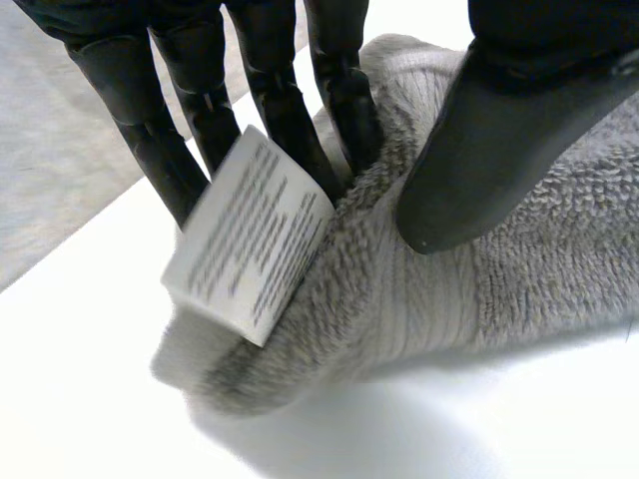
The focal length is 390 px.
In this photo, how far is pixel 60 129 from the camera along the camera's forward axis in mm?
463

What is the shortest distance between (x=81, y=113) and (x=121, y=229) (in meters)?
0.160

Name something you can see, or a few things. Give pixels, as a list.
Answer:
- white tag (251, 234)

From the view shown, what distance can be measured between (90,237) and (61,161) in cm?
10.0

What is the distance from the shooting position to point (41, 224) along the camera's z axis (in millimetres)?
463

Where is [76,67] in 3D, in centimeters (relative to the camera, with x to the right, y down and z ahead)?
(-29.3, -21.1, 46.6)

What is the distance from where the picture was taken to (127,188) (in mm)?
524

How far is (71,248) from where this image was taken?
455mm

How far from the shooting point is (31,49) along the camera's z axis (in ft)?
1.425

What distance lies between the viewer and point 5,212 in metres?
0.439

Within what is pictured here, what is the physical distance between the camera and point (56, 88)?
45.4 cm

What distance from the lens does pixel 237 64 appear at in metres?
0.608

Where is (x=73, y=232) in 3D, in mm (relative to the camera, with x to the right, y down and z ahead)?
(-309, -13, 486)
